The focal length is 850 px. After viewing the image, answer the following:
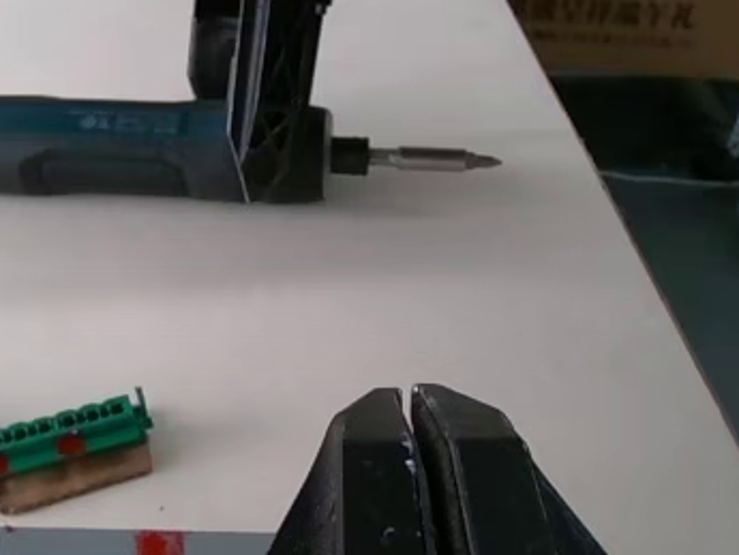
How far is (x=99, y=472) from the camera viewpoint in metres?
0.24

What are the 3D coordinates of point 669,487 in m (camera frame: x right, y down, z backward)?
(0.088, 0.062, -0.247)

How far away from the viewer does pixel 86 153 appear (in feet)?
1.03

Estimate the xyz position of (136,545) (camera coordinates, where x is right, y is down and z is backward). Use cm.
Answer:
(-4.8, 5.4, -16.6)

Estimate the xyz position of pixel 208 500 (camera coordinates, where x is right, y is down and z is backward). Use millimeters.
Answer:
(-46, 64, -238)

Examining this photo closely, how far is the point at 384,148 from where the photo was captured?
1.106ft

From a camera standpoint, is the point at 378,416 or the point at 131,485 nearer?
the point at 378,416

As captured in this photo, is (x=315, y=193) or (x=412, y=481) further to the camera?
(x=315, y=193)

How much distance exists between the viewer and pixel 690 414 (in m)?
0.27

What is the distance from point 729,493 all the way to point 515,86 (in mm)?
228

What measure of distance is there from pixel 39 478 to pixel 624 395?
18.2 centimetres

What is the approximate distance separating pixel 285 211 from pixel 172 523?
144 mm

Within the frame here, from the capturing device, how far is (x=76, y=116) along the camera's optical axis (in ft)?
1.02

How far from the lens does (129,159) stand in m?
0.32

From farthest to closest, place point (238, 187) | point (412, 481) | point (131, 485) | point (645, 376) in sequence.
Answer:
1. point (238, 187)
2. point (645, 376)
3. point (131, 485)
4. point (412, 481)

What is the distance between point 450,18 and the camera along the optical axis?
1.526 ft

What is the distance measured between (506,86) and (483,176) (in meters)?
0.07

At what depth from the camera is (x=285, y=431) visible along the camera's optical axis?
25.5 centimetres

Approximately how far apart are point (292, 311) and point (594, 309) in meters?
0.11

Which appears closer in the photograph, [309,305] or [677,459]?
[677,459]

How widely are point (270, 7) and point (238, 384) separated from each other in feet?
0.39

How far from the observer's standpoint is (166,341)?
283 millimetres

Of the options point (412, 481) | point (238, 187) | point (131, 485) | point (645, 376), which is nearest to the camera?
point (412, 481)
